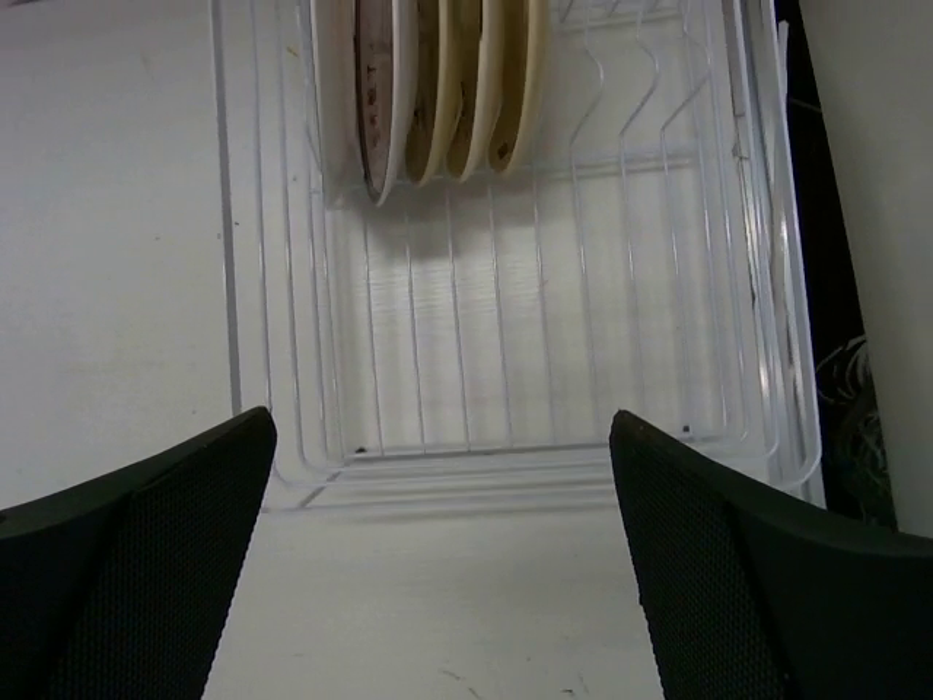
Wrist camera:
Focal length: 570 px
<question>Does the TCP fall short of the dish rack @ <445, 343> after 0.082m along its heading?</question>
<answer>yes</answer>
